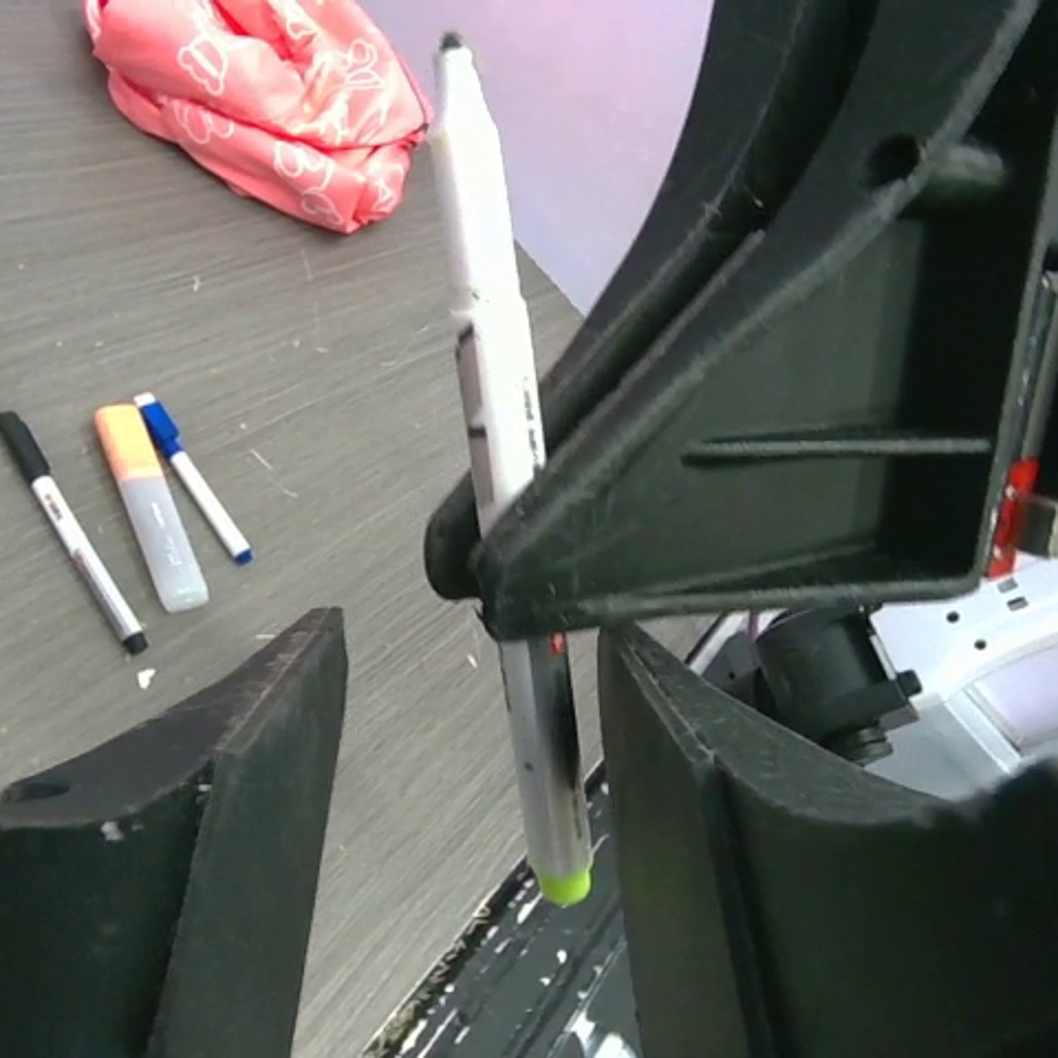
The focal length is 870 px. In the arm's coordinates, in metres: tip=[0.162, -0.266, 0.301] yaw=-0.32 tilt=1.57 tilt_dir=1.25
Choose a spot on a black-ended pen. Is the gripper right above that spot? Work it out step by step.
Black-ended pen: at (23, 446)
Going straight down, the gripper lands at: (468, 630)
Gap right in the picture ~ -0.107 m
Gap up in the picture ~ 0.218 m
Picture right, in the arm's axes = (cos(yaw), sin(yaw)) = (cos(-0.32), sin(-0.32)) = (0.949, -0.315)
Picture up, in the arm's axes = (-sin(yaw), cos(yaw)) = (0.315, 0.949)
Move = gap right * picture right + gap up * picture up = -0.107 * (0.949, -0.315) + 0.218 * (0.315, 0.949) = (-0.033, 0.241) m
Goal = tip + move = (0.162, -0.266) + (-0.033, 0.241) = (0.129, -0.025) m
Length of the move = sqrt((-0.033)**2 + 0.241**2) = 0.243 m
Lined up (within 0.02 m)? 0.243 >= 0.02, so no
